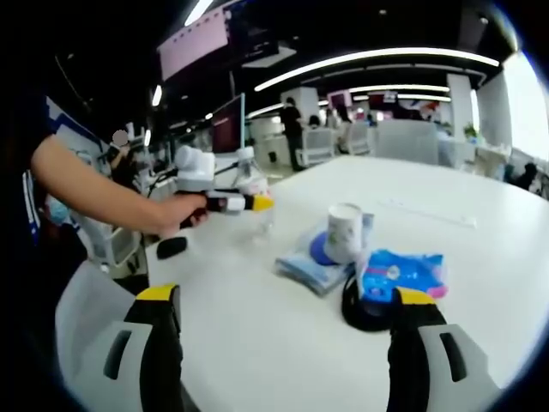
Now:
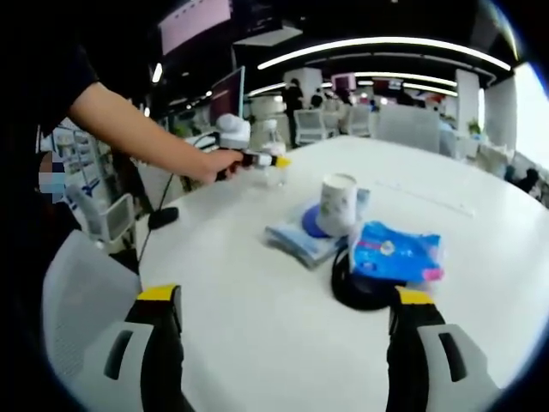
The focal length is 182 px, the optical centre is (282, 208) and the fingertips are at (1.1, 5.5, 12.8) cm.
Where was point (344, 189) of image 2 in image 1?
[350, 219]
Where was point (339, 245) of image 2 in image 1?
[347, 273]
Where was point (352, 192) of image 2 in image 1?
[357, 221]
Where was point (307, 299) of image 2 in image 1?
[318, 325]
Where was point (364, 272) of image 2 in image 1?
[373, 298]
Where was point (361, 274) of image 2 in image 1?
[370, 300]
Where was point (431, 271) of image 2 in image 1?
[436, 289]
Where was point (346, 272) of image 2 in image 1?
[355, 298]
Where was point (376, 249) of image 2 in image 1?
[382, 274]
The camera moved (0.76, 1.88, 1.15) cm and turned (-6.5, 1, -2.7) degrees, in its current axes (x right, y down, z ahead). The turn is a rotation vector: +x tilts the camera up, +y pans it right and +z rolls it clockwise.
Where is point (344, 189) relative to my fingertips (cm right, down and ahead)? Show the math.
Same point in image 1: (350, 219)
Lens distortion: too large to triangulate
Depth ≈ 24.3 cm
Right of the camera ≈ 8.6 cm
Down from the camera ≈ -2.7 cm
From the fingertips = (right, down, depth) - fingertips = (8.6, -2.7, 24.3) - (1.1, 5.5, 12.8) = (7.5, -8.2, 11.5) cm
Is that point where the fingertips would close? no
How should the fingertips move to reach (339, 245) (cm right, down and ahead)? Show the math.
Same point in image 1: (347, 273)
Lens distortion: small
With the camera's turn undone = (347, 273) rotated by (6.5, -1, 2.7) degrees = (339, 253)
Parallax in y = 253 - 245 = 8 px, too small to triangulate
Depth ≈ 26.1 cm
Right of the camera ≈ 8.5 cm
Down from the camera ≈ 5.6 cm
From the fingertips = (right, down, depth) - fingertips = (8.5, 5.6, 26.1) - (1.1, 5.5, 12.8) = (7.4, 0.1, 13.3) cm
Is that point where the fingertips would close? no
